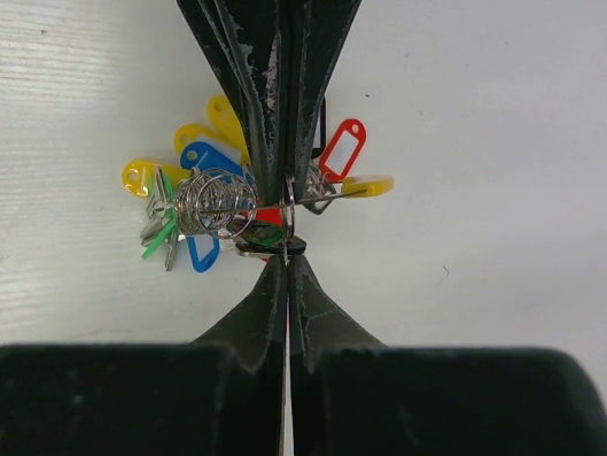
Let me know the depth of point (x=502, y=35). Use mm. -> Around 356mm.
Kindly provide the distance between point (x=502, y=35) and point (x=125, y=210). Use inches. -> Straight line: 12in.
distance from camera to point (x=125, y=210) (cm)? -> The camera is 26cm from point (x=125, y=210).
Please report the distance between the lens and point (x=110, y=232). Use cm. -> Around 25cm.
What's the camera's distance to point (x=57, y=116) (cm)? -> Around 24cm.
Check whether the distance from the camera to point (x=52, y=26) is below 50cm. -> yes
